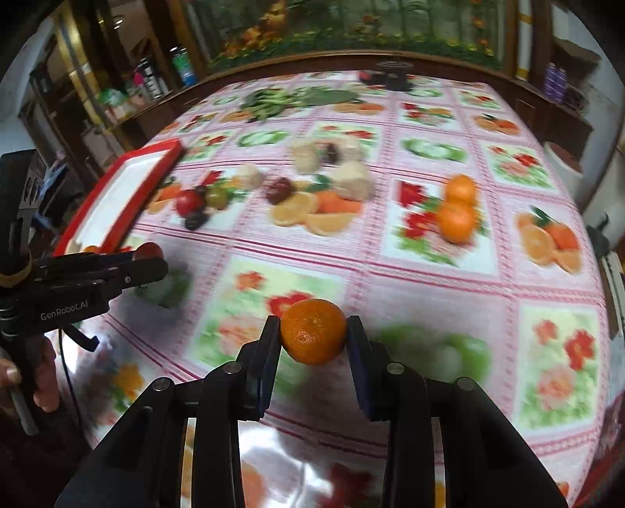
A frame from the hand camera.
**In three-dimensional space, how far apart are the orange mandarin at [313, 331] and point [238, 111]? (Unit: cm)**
roughly 50.1 cm

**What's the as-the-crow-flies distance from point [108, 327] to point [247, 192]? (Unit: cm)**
roughly 21.8 cm

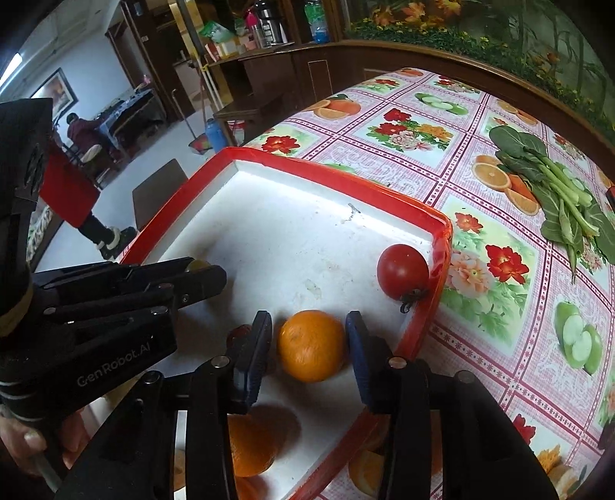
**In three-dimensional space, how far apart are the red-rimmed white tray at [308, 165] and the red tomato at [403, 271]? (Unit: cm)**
roughly 10.0 cm

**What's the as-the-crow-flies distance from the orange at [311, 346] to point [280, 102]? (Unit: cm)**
roughly 136.8 cm

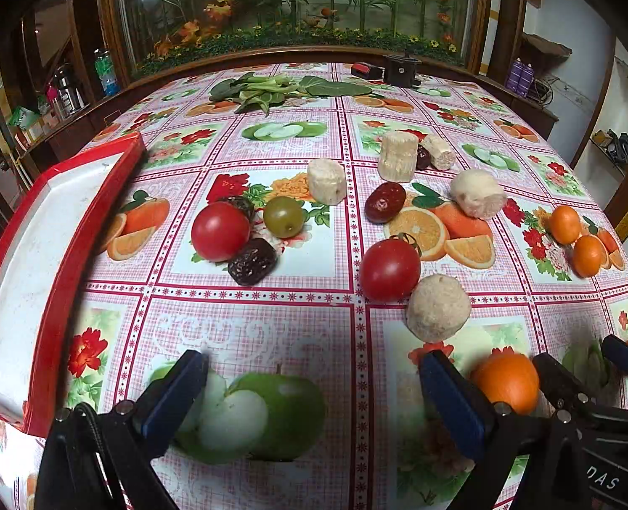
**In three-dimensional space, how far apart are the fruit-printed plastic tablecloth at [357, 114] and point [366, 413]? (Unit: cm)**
roughly 29.7 cm

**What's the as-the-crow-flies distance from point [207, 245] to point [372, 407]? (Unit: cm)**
roughly 11.1 cm

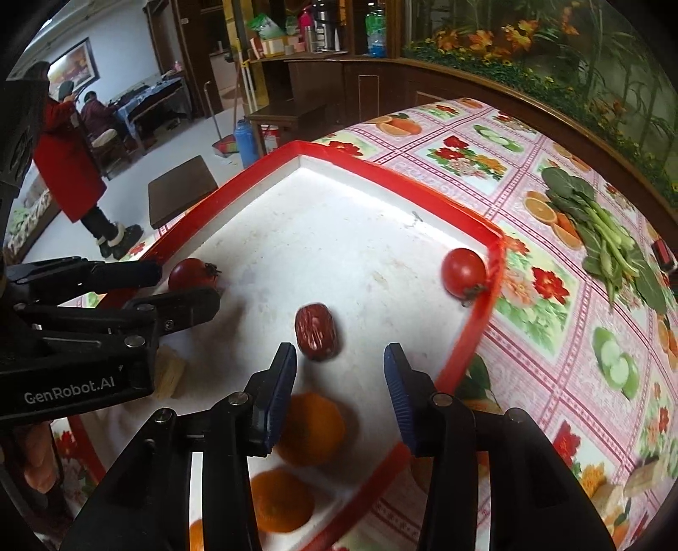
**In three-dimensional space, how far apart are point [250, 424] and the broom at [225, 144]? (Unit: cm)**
roughly 224.3 cm

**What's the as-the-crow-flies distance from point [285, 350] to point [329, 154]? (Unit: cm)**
roughly 17.1 cm

